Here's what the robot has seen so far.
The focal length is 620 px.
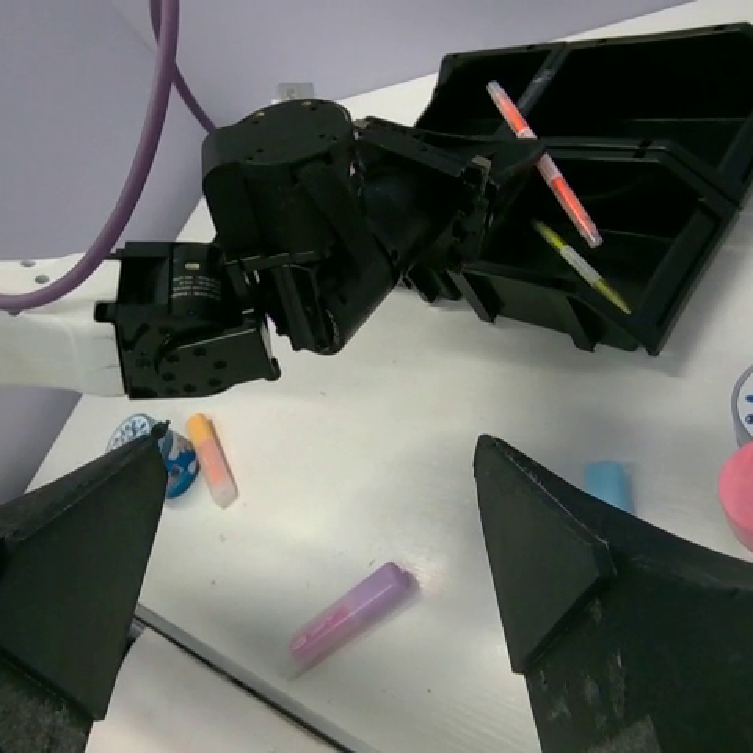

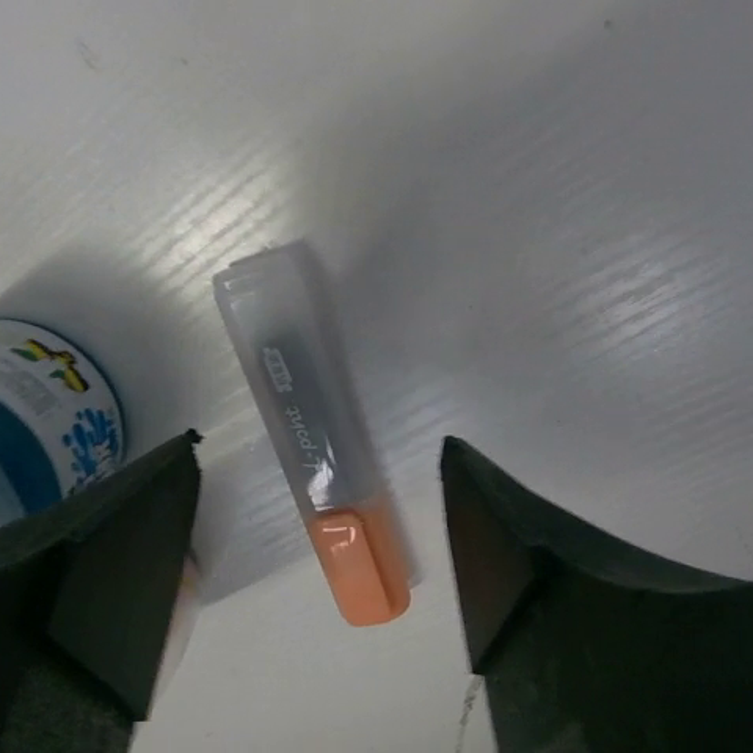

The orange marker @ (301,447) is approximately 27mm in width.
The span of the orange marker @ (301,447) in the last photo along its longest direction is 116mm.
